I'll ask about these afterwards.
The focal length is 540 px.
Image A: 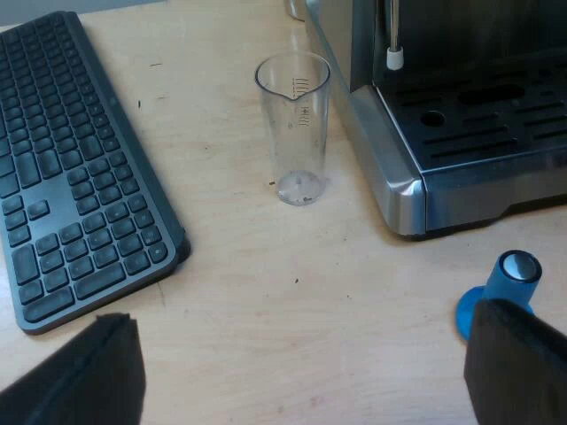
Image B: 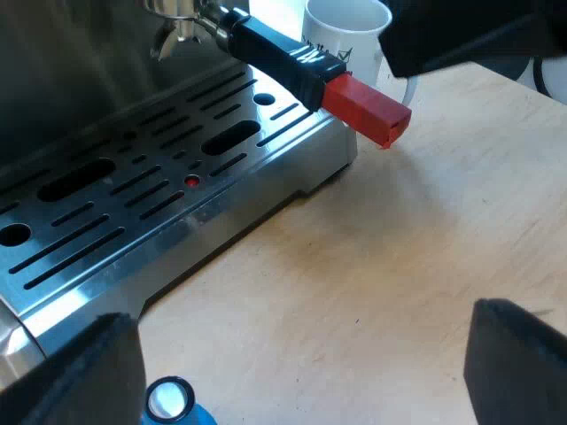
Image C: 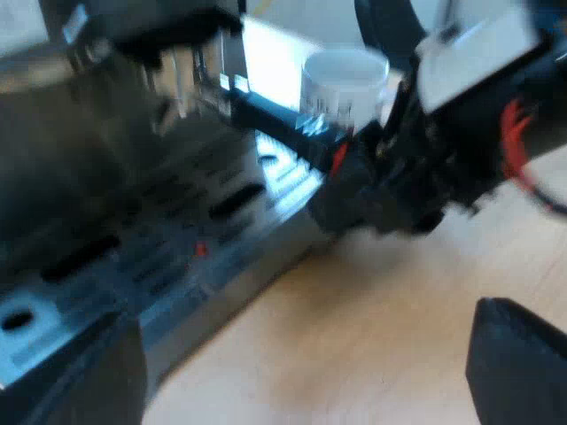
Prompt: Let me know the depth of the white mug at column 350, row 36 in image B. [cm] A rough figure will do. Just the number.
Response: 47

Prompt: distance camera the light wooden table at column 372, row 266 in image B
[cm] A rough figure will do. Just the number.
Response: 41

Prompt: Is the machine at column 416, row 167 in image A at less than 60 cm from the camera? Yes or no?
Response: yes

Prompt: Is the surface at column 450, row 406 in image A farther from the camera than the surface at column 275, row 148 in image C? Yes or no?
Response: no

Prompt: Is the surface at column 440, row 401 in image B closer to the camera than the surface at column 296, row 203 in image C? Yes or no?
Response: yes

